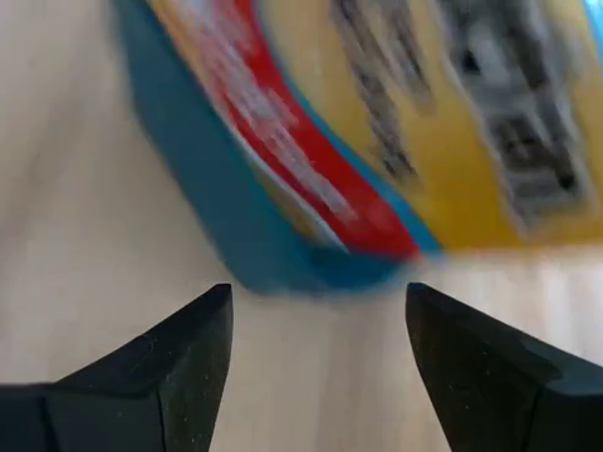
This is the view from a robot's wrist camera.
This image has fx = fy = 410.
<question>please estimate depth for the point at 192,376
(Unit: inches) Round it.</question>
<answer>3 inches</answer>
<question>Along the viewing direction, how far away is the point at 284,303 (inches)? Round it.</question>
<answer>6 inches</answer>
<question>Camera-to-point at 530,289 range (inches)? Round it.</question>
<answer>9 inches</answer>
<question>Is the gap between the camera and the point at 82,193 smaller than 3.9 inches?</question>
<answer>nope</answer>
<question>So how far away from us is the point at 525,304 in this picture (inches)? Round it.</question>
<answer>8 inches</answer>
